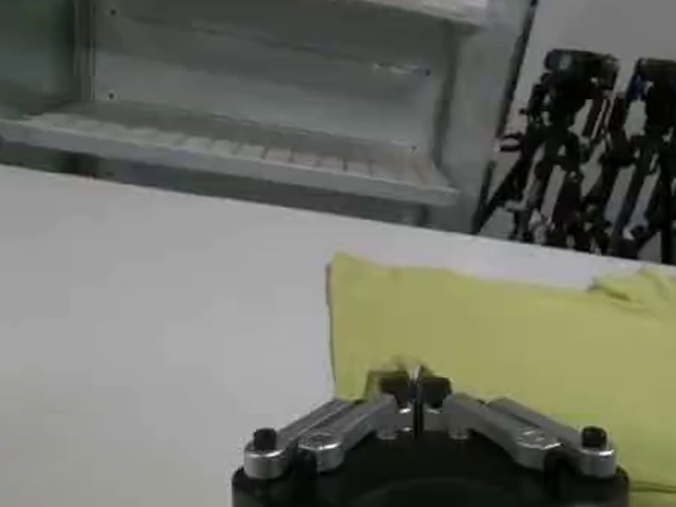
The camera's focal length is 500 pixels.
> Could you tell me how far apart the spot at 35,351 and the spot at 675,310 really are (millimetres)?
roughly 543 mm
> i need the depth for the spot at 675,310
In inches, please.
Close to 18.6 in.
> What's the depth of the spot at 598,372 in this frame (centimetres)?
About 34.7 cm from the camera.
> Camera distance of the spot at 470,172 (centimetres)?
I'd estimate 100.6 cm.
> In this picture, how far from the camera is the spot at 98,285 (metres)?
Estimated at 0.370 m.
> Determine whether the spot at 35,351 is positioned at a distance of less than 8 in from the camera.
No.
